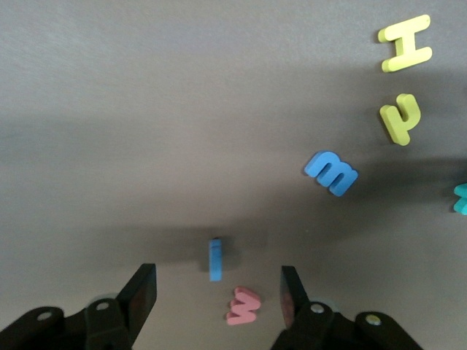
end effector tip to the small blue m-shaped letter at <334, 174> distance - 118 millimetres
